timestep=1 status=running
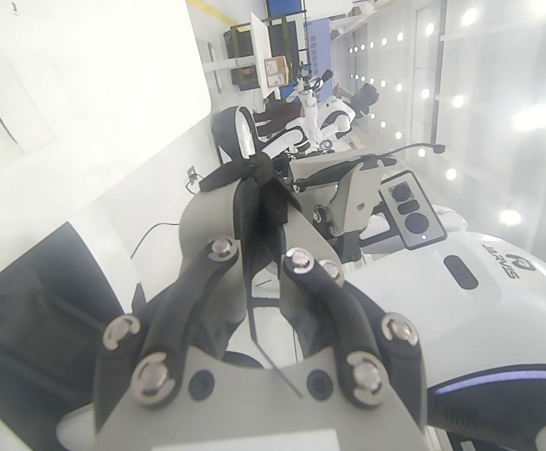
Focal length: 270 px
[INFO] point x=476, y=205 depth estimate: 17.0 feet.
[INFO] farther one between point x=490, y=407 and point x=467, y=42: Point x=467, y=42.
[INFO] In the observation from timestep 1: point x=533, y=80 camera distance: 12.3 feet.
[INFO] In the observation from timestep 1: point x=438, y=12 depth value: 16.1 feet.
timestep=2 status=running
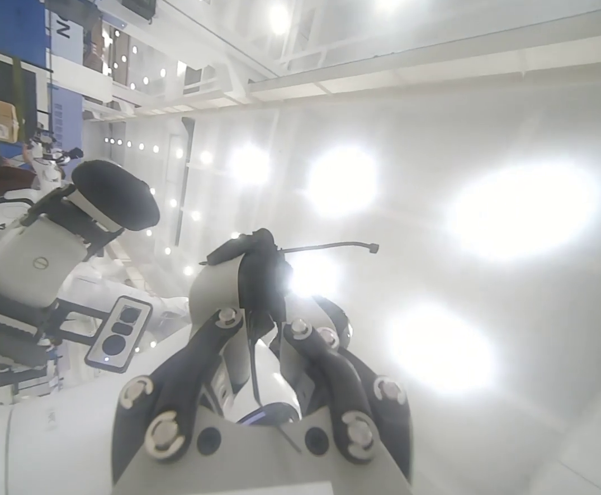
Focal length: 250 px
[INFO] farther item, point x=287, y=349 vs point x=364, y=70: Point x=364, y=70.
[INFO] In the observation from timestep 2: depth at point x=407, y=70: 6.8 feet.
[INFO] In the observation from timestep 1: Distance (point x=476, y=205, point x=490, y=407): 19.6 feet.
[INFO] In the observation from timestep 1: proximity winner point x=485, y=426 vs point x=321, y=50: Point x=485, y=426.
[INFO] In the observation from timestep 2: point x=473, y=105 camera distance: 7.5 feet.
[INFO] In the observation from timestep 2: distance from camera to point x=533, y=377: 6.3 feet.
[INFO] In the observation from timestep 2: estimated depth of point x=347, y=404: 0.2 feet.
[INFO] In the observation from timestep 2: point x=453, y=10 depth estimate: 7.8 feet.
